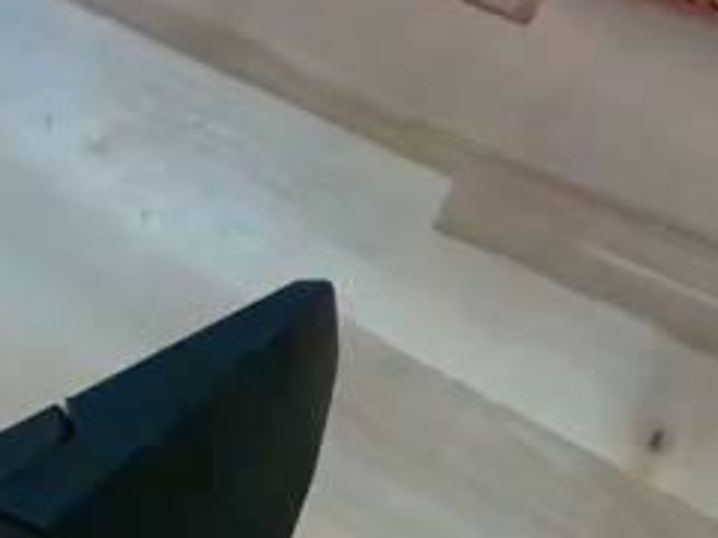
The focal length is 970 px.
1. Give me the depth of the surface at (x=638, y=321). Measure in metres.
That's 0.223 m.
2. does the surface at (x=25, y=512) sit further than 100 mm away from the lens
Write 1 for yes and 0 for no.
0
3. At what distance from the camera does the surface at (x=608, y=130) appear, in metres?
About 0.232 m.
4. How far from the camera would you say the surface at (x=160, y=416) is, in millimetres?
Somewhere near 79 mm.
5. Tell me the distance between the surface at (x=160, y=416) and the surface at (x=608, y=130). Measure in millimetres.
About 176 mm apart.
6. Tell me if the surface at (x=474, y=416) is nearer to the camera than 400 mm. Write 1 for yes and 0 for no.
1
